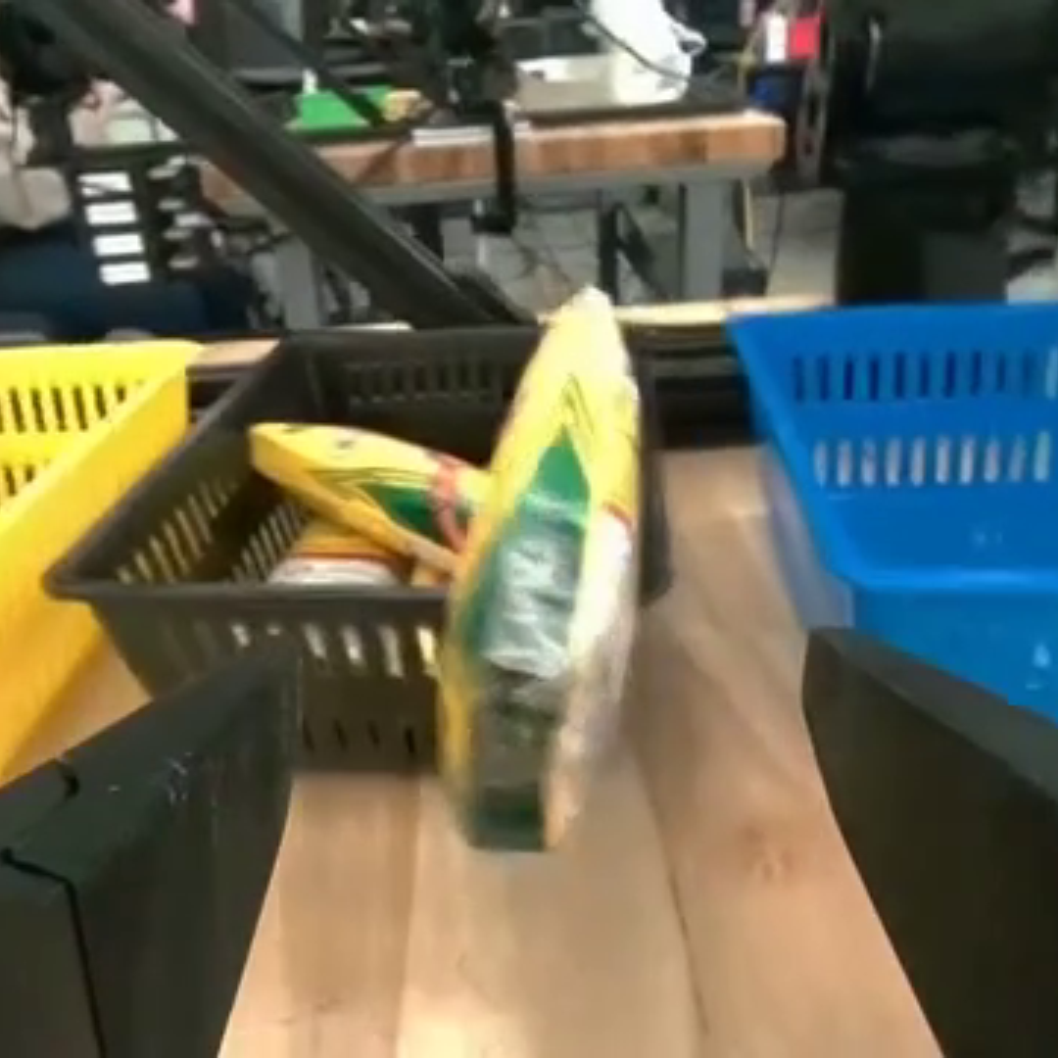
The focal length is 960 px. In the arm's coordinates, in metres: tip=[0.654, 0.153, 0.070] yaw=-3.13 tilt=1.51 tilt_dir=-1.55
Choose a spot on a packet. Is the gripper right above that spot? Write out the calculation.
Packet: at (536, 577)
Where the gripper would land: (580, 684)
Offset right in the image ≈ -0.004 m
Offset up in the image ≈ 0.013 m
Image right, in the arm's axes = (cos(yaw), sin(yaw)) = (cos(-3.13), sin(-3.13)) = (-1.000, -0.012)
Image up, in the arm's axes = (-sin(yaw), cos(yaw)) = (0.012, -1.000)
Move = offset right × image right + offset up × image up = -0.004 × (-1.000, -0.012) + 0.013 × (0.012, -1.000) = (0.004, -0.013) m
New position = tip + move = (0.654, 0.153) + (0.004, -0.013) = (0.658, 0.140) m
Distance to move = √(0.004² + (-0.013)²) = 0.014 m
Lined up (within 0.02 m)? 0.014 < 0.02, so yes
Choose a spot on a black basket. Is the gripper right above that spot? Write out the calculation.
Black basket: at (345, 603)
Where the gripper would land: (580, 684)
Offset right in the image ≈ -0.037 m
Offset up in the image ≈ 0.053 m
Image right, in the arm's axes = (cos(yaw), sin(yaw)) = (cos(-3.13), sin(-3.13)) = (-1.000, -0.012)
Image up, in the arm's axes = (-sin(yaw), cos(yaw)) = (0.012, -1.000)
Move = offset right × image right + offset up × image up = -0.037 × (-1.000, -0.012) + 0.053 × (0.012, -1.000) = (0.038, -0.053) m
New position = tip + move = (0.654, 0.153) + (0.038, -0.053) = (0.692, 0.100) m
Distance to move = √(0.038² + (-0.053)²) = 0.065 m
Lined up (within 0.02 m)? 0.065 ≥ 0.02, so no
